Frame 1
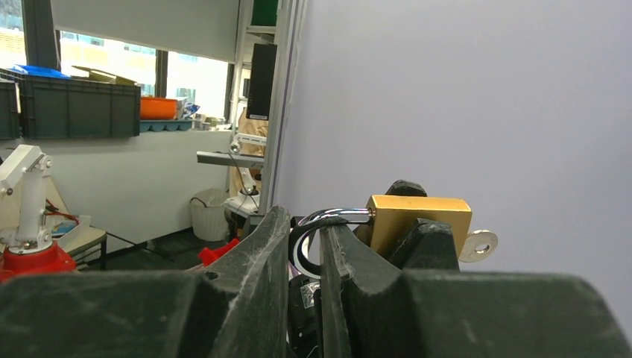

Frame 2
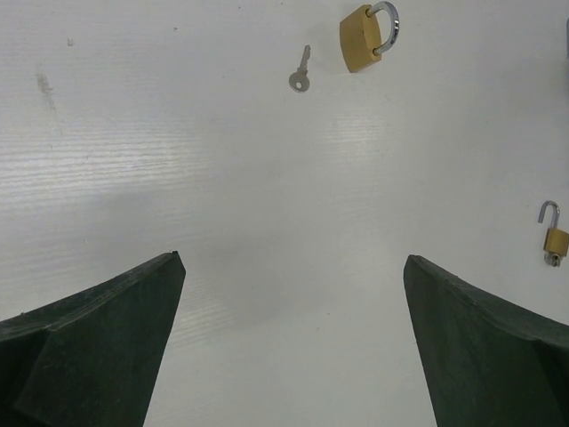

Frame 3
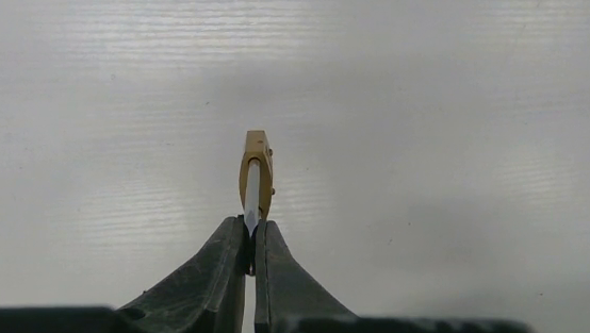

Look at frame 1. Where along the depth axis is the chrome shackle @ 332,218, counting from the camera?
13 centimeters
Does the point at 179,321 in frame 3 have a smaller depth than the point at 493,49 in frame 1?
yes
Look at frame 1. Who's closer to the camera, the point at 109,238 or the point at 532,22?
the point at 532,22
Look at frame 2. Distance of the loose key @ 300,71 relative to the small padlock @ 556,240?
41 centimeters
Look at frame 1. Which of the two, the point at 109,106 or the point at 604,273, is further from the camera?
the point at 109,106
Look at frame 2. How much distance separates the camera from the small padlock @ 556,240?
49 centimeters
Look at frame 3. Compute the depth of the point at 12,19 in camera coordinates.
27 centimeters
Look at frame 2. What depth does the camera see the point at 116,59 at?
30 centimeters
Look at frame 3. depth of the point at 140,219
31 centimeters
